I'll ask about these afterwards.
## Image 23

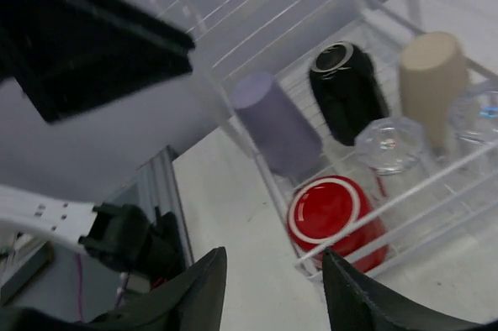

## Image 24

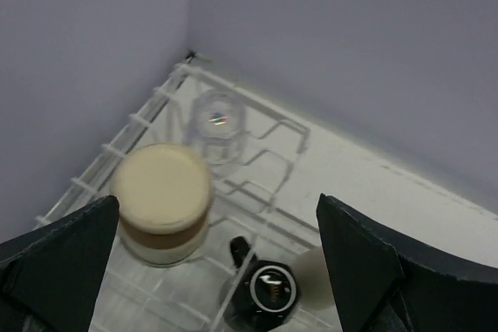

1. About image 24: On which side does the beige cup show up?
left
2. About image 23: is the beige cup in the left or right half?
right
